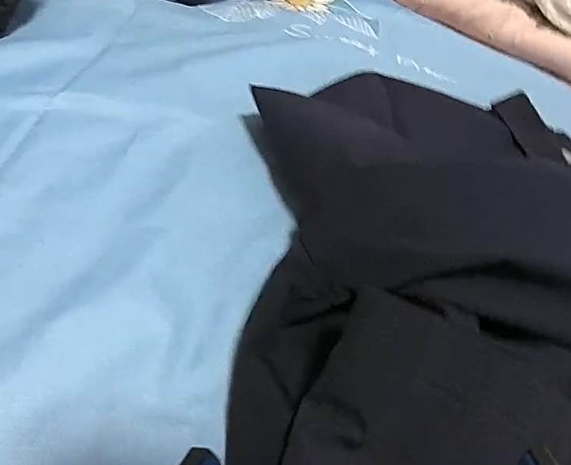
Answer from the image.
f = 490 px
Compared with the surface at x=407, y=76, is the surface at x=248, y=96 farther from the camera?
No.
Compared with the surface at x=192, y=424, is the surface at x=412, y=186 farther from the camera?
Yes.
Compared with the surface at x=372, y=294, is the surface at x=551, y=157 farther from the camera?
Yes.
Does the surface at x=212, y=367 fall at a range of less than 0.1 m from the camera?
No.
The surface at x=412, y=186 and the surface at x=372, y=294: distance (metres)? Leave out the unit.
0.064
